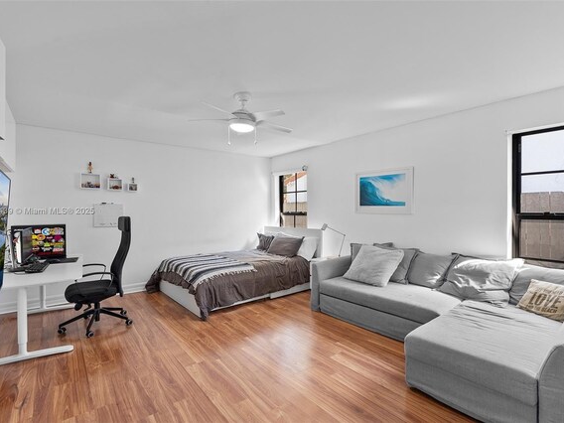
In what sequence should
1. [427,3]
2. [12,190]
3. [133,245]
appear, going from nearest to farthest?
[427,3]
[12,190]
[133,245]

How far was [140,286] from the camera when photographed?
4.82m

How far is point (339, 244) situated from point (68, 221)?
4.10 m

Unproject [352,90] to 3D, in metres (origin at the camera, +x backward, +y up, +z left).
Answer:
(-2.90, 1.18, -0.69)

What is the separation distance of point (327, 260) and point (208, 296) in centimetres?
158

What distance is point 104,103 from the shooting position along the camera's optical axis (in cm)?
320

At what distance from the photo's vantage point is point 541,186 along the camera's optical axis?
10.1ft

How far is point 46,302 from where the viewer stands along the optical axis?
407 cm

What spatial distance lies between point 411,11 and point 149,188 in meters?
4.42

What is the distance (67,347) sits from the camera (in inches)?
112

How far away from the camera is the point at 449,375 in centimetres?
200

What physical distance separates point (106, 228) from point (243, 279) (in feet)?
7.57

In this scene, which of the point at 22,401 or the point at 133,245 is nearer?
the point at 22,401

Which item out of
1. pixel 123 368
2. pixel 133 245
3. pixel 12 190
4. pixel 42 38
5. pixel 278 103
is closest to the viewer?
pixel 42 38

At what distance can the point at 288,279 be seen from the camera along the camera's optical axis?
4487mm

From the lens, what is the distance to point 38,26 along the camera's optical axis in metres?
1.89

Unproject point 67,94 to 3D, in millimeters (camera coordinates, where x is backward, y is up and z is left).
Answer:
(-2965, 1153, 2123)

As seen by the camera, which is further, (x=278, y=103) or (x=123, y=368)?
(x=278, y=103)

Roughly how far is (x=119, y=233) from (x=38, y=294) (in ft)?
4.06

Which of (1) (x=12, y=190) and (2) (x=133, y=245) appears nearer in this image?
(1) (x=12, y=190)

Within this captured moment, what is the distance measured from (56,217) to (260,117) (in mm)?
3344

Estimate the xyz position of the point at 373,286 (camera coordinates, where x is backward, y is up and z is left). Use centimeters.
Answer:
(-343, -87, -106)

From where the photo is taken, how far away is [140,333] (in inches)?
128
